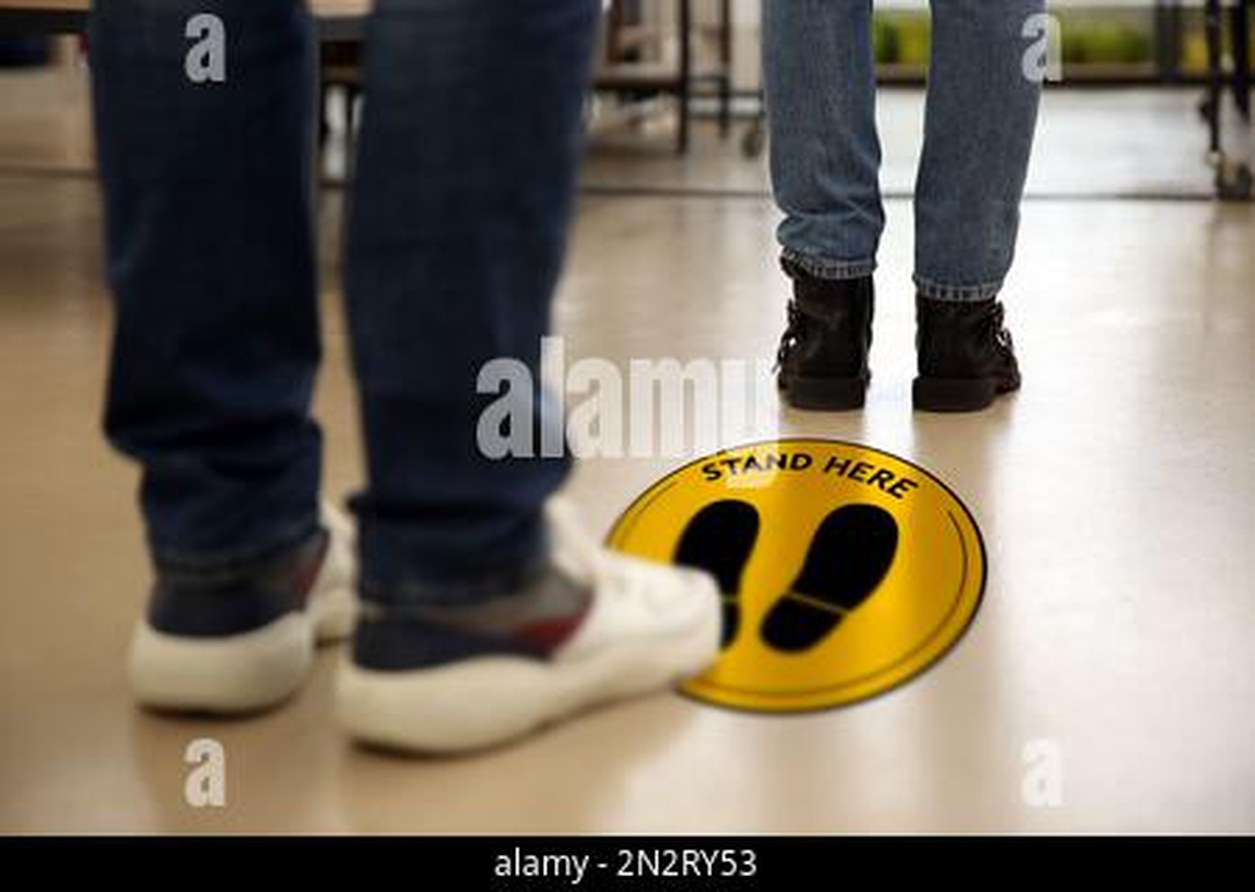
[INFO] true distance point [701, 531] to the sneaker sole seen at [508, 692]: 0.4 m
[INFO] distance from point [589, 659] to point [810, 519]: 0.4 m
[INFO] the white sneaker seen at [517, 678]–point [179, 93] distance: 0.4 m
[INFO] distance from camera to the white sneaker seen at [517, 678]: 1.6 m
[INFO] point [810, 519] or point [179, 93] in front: point [179, 93]
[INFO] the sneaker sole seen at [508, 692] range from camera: 1.6 m
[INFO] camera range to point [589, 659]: 1.6 m
